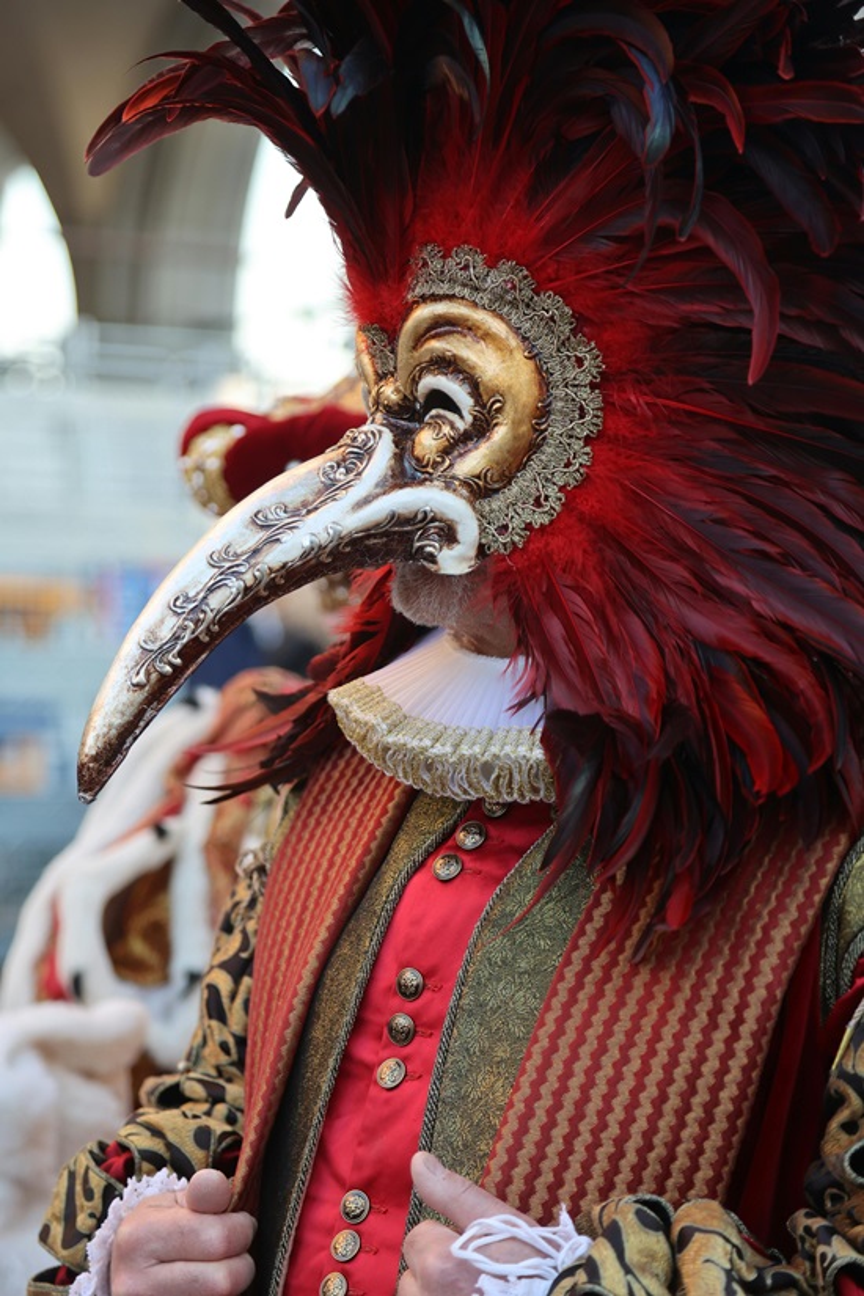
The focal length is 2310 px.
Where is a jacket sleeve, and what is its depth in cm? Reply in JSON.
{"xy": [175, 1098], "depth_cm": 155.5}
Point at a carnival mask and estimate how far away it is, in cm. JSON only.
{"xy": [385, 478], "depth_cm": 137.1}
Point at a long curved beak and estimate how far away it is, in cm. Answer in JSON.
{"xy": [274, 566], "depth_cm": 134.0}
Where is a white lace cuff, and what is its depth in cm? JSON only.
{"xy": [110, 1227], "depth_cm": 145.3}
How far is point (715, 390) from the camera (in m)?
1.327
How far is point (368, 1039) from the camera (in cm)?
143.0
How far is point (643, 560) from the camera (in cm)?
133.0
